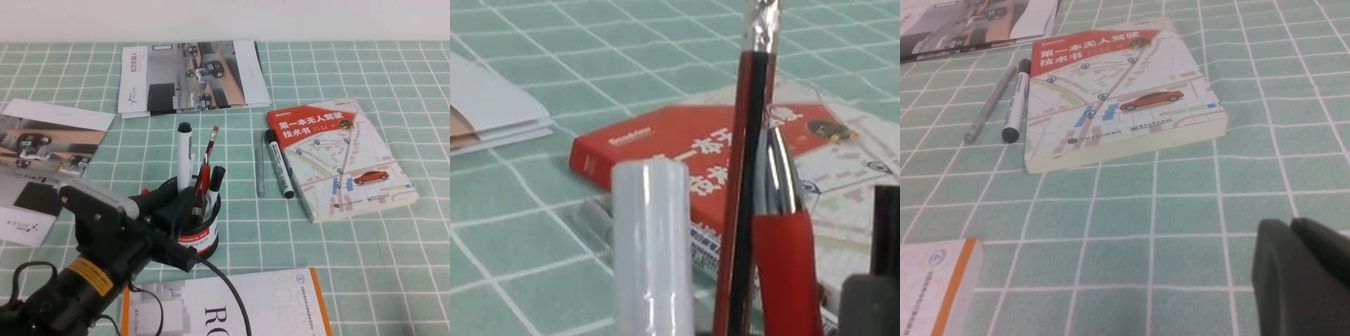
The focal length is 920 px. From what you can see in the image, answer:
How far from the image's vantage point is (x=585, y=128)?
1.504ft

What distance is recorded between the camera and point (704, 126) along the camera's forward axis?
459 mm

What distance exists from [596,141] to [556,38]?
0.167 meters

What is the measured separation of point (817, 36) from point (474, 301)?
1.338 feet

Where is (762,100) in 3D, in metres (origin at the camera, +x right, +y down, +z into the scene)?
(0.018, -0.014, 0.191)

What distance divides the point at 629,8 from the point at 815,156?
254mm

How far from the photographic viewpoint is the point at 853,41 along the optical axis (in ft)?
2.170

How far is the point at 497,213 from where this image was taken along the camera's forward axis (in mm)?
368

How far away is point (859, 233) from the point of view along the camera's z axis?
0.388 m

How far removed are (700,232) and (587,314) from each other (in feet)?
0.220

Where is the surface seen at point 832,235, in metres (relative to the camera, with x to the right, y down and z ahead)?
(0.064, 0.028, 0.382)

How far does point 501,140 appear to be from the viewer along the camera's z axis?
0.426 meters

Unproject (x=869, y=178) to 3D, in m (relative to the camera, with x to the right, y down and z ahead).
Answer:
(0.090, 0.004, 0.434)

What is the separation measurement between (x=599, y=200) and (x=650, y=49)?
210 mm

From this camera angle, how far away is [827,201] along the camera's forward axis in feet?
1.330

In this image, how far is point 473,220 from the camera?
1.183ft

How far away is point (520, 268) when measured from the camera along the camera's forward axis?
0.337m
